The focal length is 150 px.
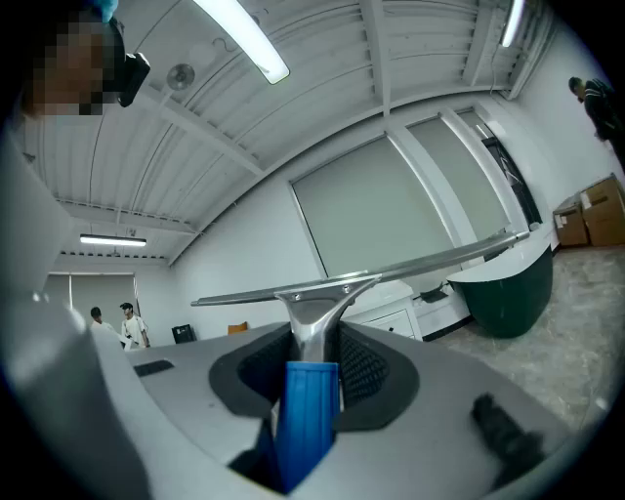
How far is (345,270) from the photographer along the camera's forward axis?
6.035 ft

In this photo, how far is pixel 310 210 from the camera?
81.03 inches

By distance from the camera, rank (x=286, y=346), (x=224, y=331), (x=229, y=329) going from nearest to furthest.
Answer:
(x=286, y=346), (x=229, y=329), (x=224, y=331)

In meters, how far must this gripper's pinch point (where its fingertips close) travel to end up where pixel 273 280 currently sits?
1.973

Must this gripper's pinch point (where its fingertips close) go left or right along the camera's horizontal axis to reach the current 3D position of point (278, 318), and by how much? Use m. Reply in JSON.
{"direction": "left", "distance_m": 0.478}

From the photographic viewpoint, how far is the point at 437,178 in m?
1.335

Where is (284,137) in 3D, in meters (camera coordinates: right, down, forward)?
(-0.396, -1.527, 1.706)

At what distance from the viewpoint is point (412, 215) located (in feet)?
5.225

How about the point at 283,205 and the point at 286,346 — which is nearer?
the point at 286,346

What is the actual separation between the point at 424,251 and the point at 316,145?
2036mm

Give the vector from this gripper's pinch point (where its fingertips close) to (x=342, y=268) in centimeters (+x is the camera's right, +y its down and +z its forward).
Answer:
(37.0, 18.6, 174.5)

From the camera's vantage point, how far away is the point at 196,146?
131.7cm

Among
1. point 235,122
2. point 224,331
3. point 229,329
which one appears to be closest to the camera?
point 235,122

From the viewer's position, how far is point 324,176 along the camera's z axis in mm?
2014

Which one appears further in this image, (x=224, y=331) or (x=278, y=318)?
(x=224, y=331)

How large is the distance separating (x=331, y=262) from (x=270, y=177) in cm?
159.4

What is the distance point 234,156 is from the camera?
1.524 metres

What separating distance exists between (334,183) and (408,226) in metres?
1.136

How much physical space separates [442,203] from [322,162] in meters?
1.696

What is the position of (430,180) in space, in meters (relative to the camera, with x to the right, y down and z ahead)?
(1.366, -0.814, 1.374)

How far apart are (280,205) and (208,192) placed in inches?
51.95

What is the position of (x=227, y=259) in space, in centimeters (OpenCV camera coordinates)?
(-150.5, 17.2, 234.5)

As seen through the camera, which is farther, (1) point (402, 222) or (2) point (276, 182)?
(2) point (276, 182)

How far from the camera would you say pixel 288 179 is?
83.98 inches

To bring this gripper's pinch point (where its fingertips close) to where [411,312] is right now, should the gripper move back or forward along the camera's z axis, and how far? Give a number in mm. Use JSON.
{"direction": "forward", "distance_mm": 844}

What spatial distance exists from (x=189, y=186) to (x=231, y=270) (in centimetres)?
152.5

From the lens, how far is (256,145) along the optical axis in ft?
5.524
